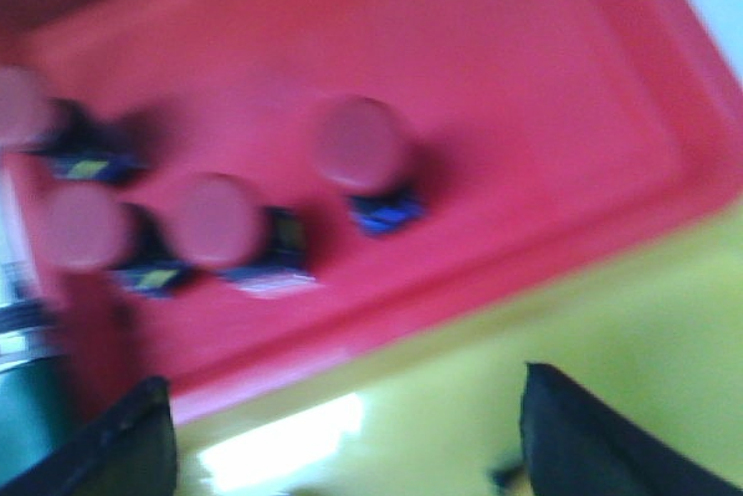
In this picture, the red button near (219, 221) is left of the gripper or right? Left
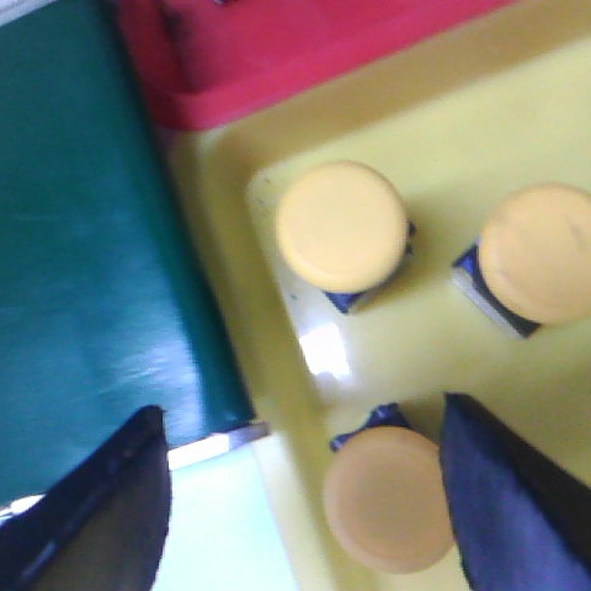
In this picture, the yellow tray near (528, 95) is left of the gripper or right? Right
